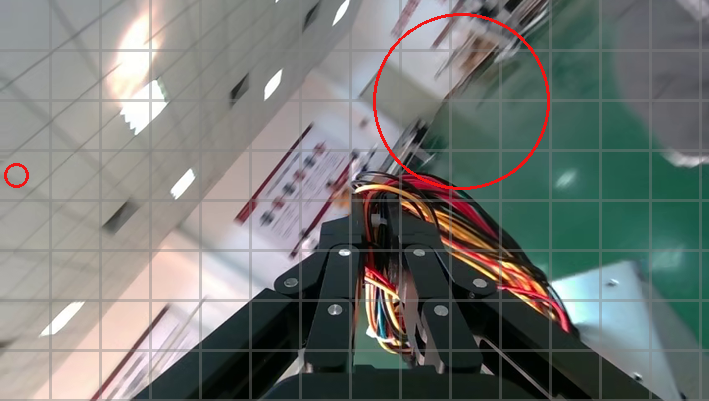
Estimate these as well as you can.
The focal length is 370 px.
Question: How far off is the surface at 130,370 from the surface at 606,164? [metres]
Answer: 7.52 metres

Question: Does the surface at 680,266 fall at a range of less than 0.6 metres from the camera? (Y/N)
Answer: N

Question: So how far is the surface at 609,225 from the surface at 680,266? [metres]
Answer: 0.47 metres

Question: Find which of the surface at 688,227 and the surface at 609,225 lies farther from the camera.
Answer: the surface at 609,225

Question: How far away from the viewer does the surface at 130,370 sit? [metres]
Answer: 6.30 metres

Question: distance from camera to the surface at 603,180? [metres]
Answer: 2.22 metres

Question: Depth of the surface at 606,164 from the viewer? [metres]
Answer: 2.28 metres

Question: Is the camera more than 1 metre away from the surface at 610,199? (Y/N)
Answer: Y

